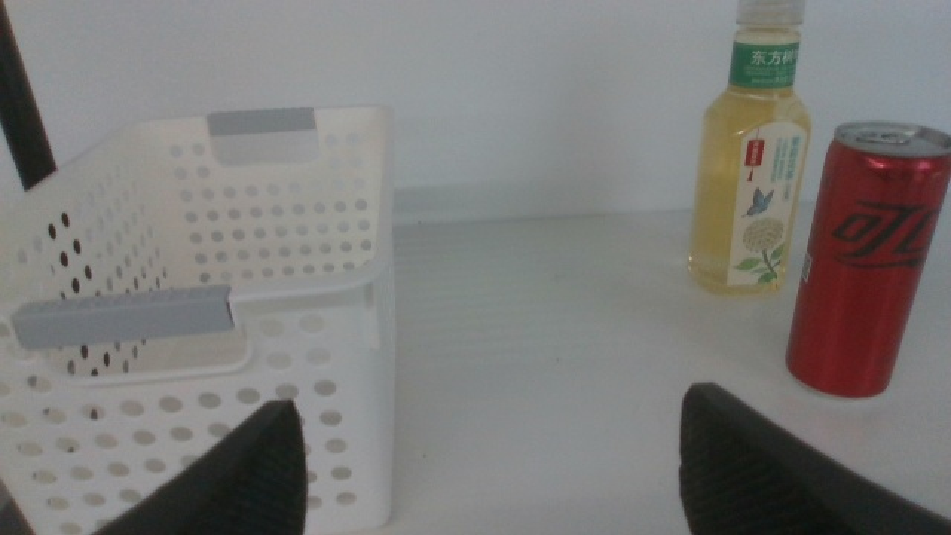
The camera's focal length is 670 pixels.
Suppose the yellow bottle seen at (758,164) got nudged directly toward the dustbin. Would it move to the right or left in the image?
left
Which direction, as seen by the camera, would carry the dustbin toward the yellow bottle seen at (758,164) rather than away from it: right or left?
right
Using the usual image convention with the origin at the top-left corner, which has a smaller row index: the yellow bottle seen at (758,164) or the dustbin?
the yellow bottle
